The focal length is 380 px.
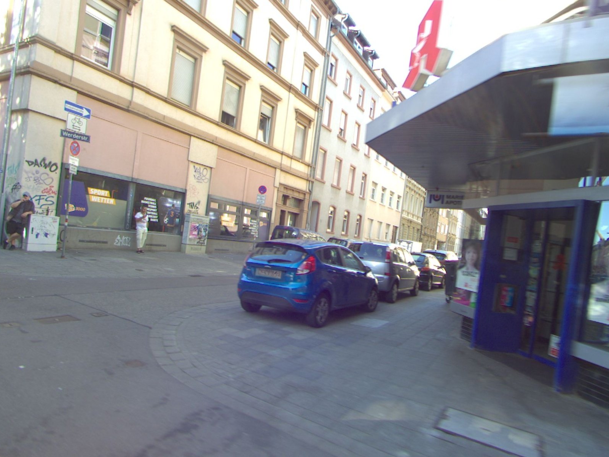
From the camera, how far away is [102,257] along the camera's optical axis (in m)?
11.8

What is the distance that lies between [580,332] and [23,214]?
1297cm

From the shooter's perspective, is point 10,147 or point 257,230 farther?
point 257,230

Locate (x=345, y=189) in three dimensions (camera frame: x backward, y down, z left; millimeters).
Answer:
(-29708, -2971, -3196)

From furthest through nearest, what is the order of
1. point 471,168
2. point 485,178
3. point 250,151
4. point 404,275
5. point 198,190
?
1. point 250,151
2. point 198,190
3. point 404,275
4. point 485,178
5. point 471,168

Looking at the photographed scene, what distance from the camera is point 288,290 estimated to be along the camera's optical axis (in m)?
6.15

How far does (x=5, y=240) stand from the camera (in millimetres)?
10449

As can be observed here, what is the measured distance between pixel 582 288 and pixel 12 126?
1445 centimetres

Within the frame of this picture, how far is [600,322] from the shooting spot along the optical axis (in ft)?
13.7

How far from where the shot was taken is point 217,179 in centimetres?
1762

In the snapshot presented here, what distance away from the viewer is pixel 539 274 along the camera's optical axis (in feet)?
19.6

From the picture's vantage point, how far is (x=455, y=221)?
73090 mm

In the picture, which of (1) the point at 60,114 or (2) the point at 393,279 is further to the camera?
(1) the point at 60,114

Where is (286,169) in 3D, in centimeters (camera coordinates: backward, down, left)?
(-2212, -332, 107)

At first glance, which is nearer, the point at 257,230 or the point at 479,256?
the point at 479,256

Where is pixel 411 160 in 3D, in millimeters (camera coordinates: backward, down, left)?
(-6981, -1200, -1975)

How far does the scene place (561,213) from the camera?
4912 mm

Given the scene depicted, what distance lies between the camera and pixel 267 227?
2135 cm

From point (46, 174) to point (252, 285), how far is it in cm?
897

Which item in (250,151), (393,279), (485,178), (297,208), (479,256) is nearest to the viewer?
(479,256)

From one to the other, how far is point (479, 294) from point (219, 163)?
554 inches

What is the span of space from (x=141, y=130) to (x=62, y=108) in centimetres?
431

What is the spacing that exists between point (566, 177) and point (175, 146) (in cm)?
1344
